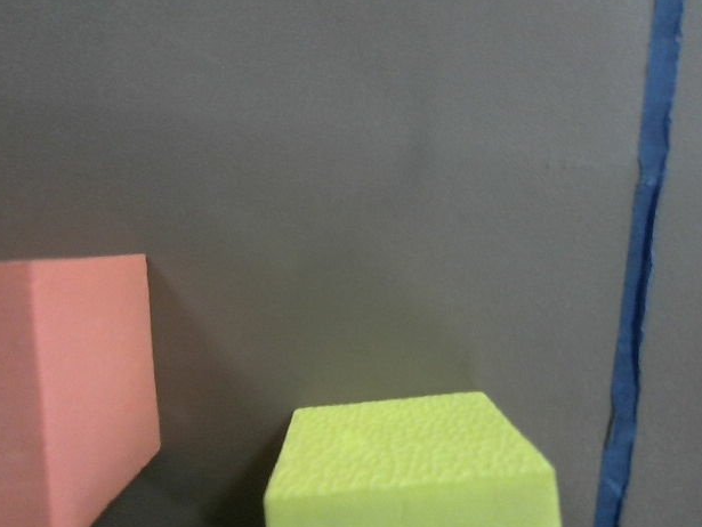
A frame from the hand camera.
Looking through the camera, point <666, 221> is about 6.6 inches away.
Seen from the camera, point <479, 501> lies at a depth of 4.2 inches.
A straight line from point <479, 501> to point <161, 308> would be 4.3 inches long.
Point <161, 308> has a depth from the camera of 6.6 inches.
